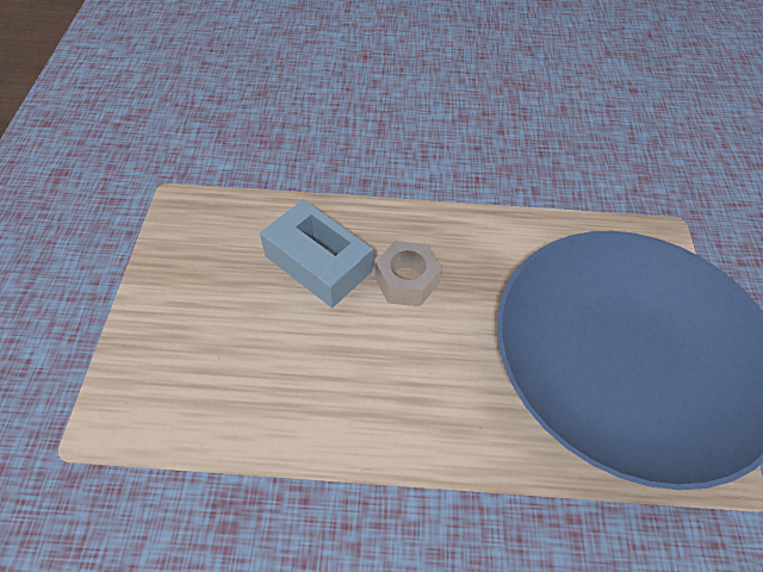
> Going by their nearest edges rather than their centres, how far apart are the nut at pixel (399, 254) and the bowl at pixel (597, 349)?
4.6 cm
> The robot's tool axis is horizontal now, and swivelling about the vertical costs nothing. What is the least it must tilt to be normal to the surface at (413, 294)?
2 deg
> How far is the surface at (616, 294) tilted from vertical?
66 deg
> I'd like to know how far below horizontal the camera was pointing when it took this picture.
56 deg
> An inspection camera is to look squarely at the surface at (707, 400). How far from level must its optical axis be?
66 deg
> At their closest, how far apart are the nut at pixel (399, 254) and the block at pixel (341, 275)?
0.5 cm
